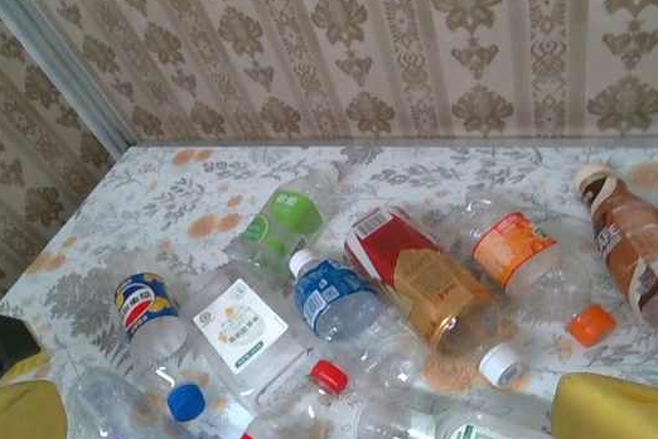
Suppose the orange-label bottle at x=526, y=257 is moved to where the brown bottle at x=639, y=245 now sits. Which way does it go in the image, left or right? -> Right
Which direction, right or left as seen by the camera, moves the red-capped bottle at x=330, y=377 horizontally farther from the orange-label bottle at x=526, y=257? -> Left
If this image were displayed normally, would the brown bottle at x=639, y=245 show up on the left or right half? -> Right
